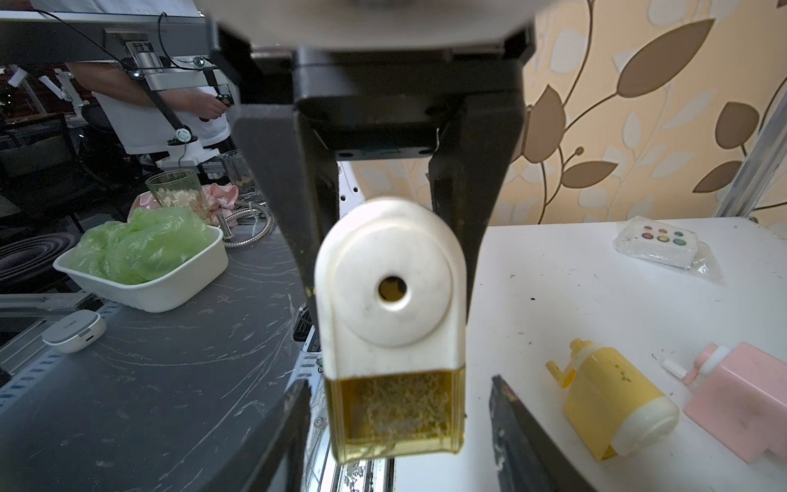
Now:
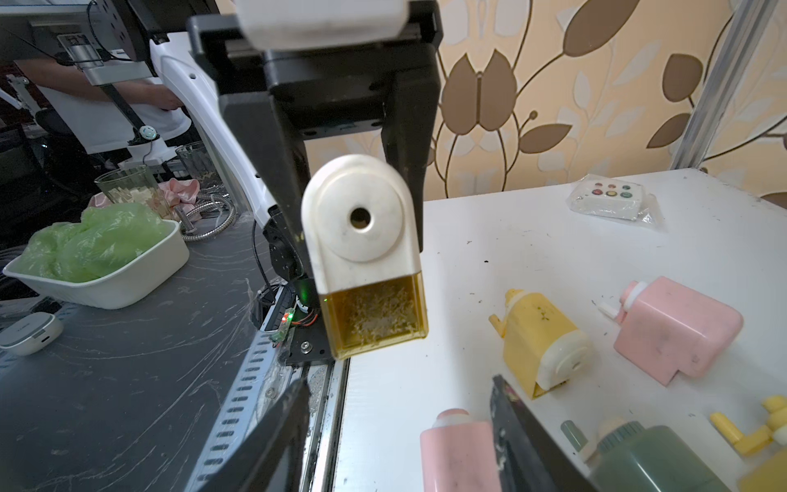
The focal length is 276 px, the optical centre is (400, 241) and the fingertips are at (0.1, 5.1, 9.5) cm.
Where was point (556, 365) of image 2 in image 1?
[642, 433]
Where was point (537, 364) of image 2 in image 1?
[616, 427]
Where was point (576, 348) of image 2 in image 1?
[664, 417]
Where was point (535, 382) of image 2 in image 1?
[609, 445]
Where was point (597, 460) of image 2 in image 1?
out of view
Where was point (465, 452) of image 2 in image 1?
out of view
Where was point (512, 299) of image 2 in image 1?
[581, 351]
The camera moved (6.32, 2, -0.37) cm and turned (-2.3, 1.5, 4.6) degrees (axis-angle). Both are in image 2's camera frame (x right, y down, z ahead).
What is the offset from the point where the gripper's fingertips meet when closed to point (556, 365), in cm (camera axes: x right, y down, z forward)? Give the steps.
Match in image 1: (642, 433)
Lens distortion: small
With the camera's turn undone = (642, 433) rotated by (2.3, -1.5, -4.6) degrees = (637, 394)
Parallax in x = 637 − 556 = 81 px
Pixels from centre = 637 − 400 = 237 px
Depth = (focal length × move right − pixels from centre × move ahead) / parallax = (276 × 6.32 − 237 × (-0.37)) / 81 = (1744.32 − (-87.69)) / 81 = 1832.01 / 81 = 22.6 cm
Right of the camera ≈ 12.8 cm
Down from the camera ≈ 9.4 cm
Offset = (right, down, depth) − fingertips = (12.8, 9.4, 22.6) − (0.1, 5.1, 9.5) = (12.7, 4.3, 13.1) cm
Would closing now pinch that exact spot? no
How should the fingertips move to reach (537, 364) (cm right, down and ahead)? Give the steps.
Match in image 1: (616, 427)
Lens distortion: small
With the camera's turn undone = (616, 427) rotated by (2.3, -1.5, -4.6) degrees = (613, 391)
Parallax in x = 613 − 537 = 76 px
Pixels from centre = 613 − 400 = 213 px
Depth = (focal length × move right − pixels from centre × move ahead) / parallax = (276 × 6.32 − 213 × (-0.37)) / 76 = (1744.32 − (-78.81)) / 76 = 1823.13 / 76 = 24.0 cm
Right of the camera ≈ 11.9 cm
Down from the camera ≈ 9.9 cm
Offset = (right, down, depth) − fingertips = (11.9, 9.9, 24.0) − (0.1, 5.1, 9.5) = (11.8, 4.8, 14.5) cm
Would closing now pinch that exact spot? no
